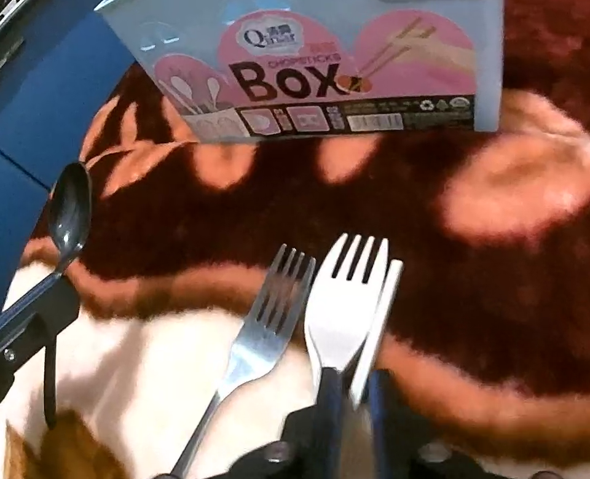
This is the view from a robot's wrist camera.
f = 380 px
Q1. At what distance from the camera does the spot at pixel (582, 31) appear? Use a full sentence.
A1. Relative to the camera, the spot at pixel (582, 31) sits at a depth of 15.9cm.

Q2. The spot at pixel (168, 254) is how far from the camera? Use a full sentence.
A2. From where the picture was taken, the spot at pixel (168, 254) is about 19.3cm away.

Q3. Tell me whether the spot at pixel (95, 60) is closer to the camera than the spot at pixel (435, 443). Write 1 for yes and 0 for no.
A3. 0

Q4. Give the 3D distance separating the spot at pixel (95, 60) and the spot at pixel (582, 31). Use a full sentence.
A4. The 3D distance between the spot at pixel (95, 60) and the spot at pixel (582, 31) comes to 71.4cm.

Q5. Is it the spot at pixel (366, 448) or the spot at pixel (121, 11) that's farther from the camera? Use a full sentence.
A5. Depth comparison of the spot at pixel (366, 448) and the spot at pixel (121, 11): the farther is the spot at pixel (121, 11).

Q6. Depth estimate for the spot at pixel (229, 208), please. Use a full sentence.
A6. Along the camera's viewing axis, the spot at pixel (229, 208) is 18.8cm out.

Q7. The spot at pixel (121, 11) from the spot at pixel (168, 254), distance? Use a full sentence.
A7. The actual distance between the spot at pixel (121, 11) and the spot at pixel (168, 254) is close to 13.1cm.

Q8. distance from the spot at pixel (435, 443) to the spot at pixel (366, 448)? Use a full sentence.
A8. Measured in 3D, the distance from the spot at pixel (435, 443) to the spot at pixel (366, 448) is 4.4cm.

